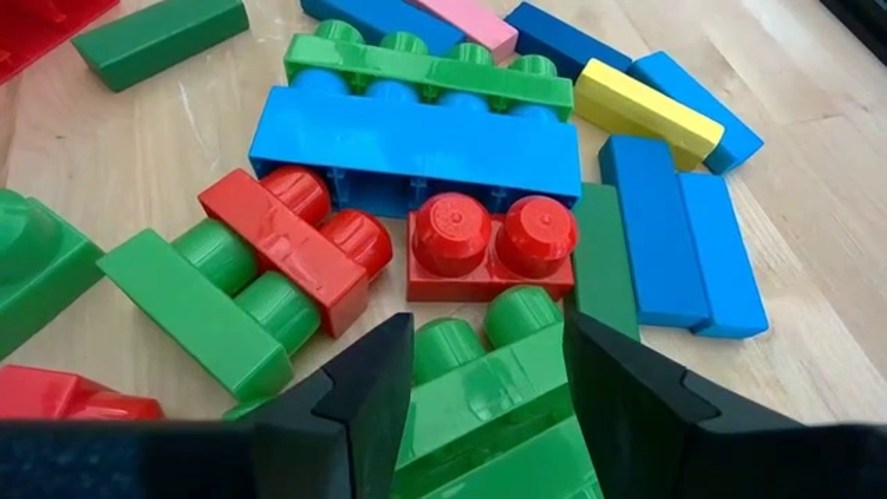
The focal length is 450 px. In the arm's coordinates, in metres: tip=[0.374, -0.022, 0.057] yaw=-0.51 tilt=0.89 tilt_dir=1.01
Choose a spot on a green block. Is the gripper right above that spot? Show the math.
Green block: pixel (478, 374)
Going straight down, the gripper lands at: (475, 369)
Error right in the picture ≈ 0.001 m
Error up in the picture ≈ -0.002 m
Picture right, in the arm's axes = (cos(yaw), sin(yaw)) = (cos(-0.51), sin(-0.51)) = (0.873, -0.488)
Picture up, in the arm's axes = (-sin(yaw), cos(yaw)) = (0.488, 0.873)
Move = error right × picture right + error up × picture up = 0.001 × (0.873, -0.488) + (-0.002) × (0.488, 0.873) = (0.000, -0.002) m
New position = tip + move = (0.374, -0.022) + (0.000, -0.002) = (0.374, -0.024) m
Length of the move = √(0.000² + (-0.002)²) = 0.002 m
Lined up (within 0.02 m)? 0.002 < 0.02, so yes
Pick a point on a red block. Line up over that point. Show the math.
Red block: pixel (56, 395)
Going straight down, the gripper lands at: (475, 369)
Error right in the picture ≈ -0.116 m
Error up in the picture ≈ -0.012 m
Picture right, in the arm's axes = (cos(yaw), sin(yaw)) = (cos(-0.51), sin(-0.51)) = (0.873, -0.488)
Picture up, in the arm's axes = (-sin(yaw), cos(yaw)) = (0.488, 0.873)
Move = error right × picture right + error up × picture up = -0.116 × (0.873, -0.488) + (-0.012) × (0.488, 0.873) = (-0.107, 0.046) m
New position = tip + move = (0.374, -0.022) + (-0.107, 0.046) = (0.267, 0.024) m
Length of the move = √((-0.107)² + 0.046²) = 0.116 m
Lined up before the move (within 0.02 m)? 0.116 ≥ 0.02, so no
